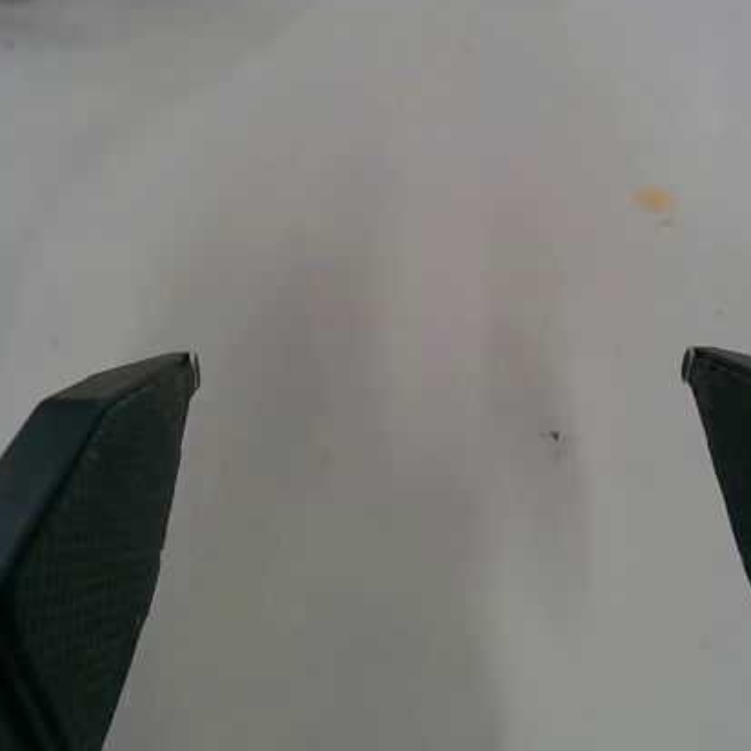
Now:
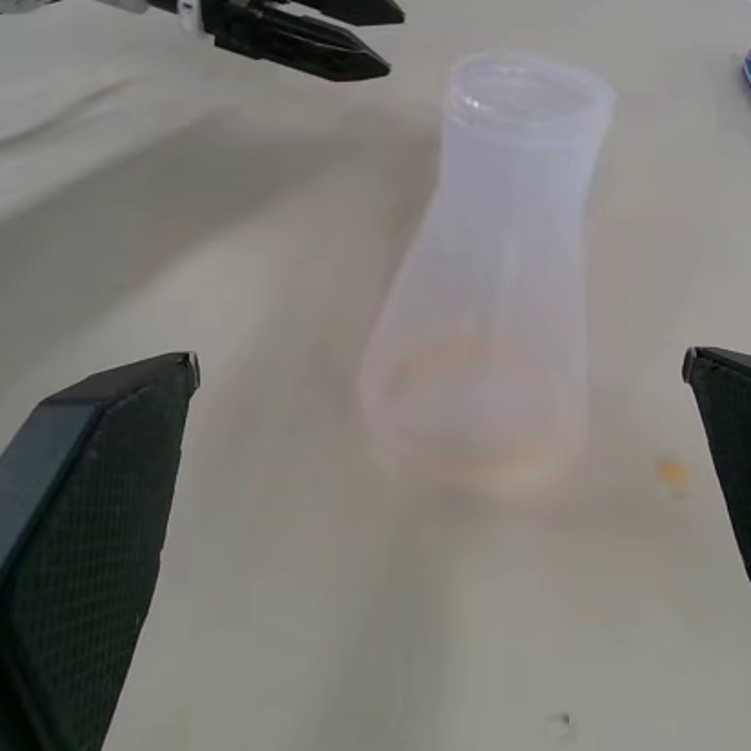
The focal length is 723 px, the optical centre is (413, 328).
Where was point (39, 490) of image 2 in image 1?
on the gripper
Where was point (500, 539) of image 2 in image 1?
[467, 265]
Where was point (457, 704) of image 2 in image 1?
[427, 426]
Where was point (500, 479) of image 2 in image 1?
[463, 208]
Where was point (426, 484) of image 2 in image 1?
[375, 214]
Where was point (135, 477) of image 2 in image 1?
on the gripper
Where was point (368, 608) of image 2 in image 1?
[312, 334]
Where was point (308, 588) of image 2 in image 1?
[237, 317]
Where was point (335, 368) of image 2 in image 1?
[259, 104]
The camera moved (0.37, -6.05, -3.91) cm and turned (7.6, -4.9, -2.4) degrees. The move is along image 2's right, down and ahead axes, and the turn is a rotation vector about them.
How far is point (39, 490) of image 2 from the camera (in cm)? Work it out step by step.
Same point in image 1: it moves with the camera, so can't triangulate
Depth by eye ≈ 6.3 cm
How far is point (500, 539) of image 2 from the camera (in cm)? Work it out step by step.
Same point in image 1: (467, 265)
Lens distortion: small
With the camera's turn undone = (467, 265) rotated by (-7.6, 4.9, 2.4) degrees = (530, 365)
Shift in y = 365 − 539 = -174 px
Pixels from centre = 365 − 328 = 37 px
Depth = (focal length × move down − pixels from centre × move ahead) / shift = (723 × (-6.05) − 37 × (-3.91)) / (-174) = (-4374.15 − (-144.67)) / (-174) = -4229.48 / (-174) = 24.3 cm
